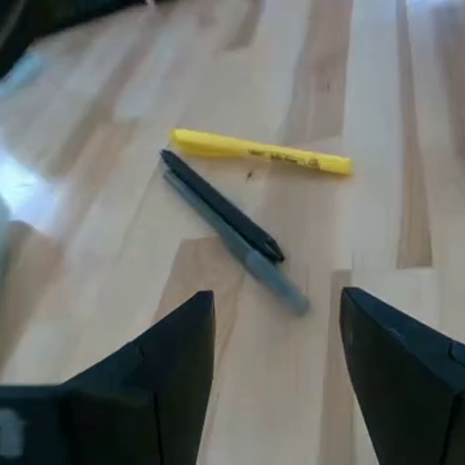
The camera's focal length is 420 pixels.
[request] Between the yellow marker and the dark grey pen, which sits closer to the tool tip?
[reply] The dark grey pen.
